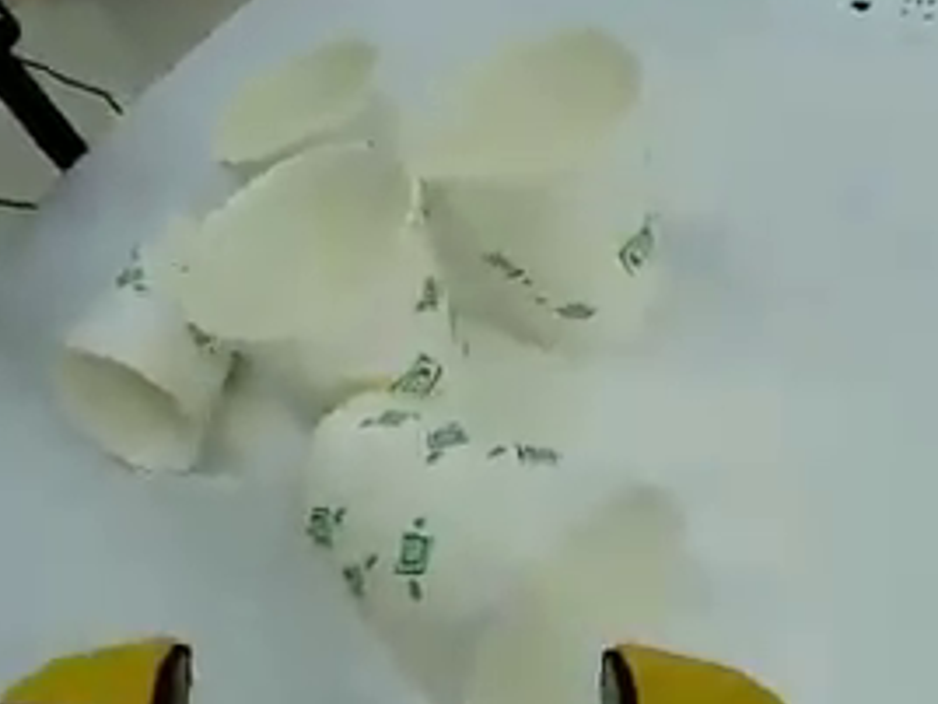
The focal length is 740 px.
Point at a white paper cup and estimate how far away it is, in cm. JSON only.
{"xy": [309, 274], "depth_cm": 19.5}
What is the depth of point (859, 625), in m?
0.14
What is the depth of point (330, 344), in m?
0.19
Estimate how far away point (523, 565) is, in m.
0.13
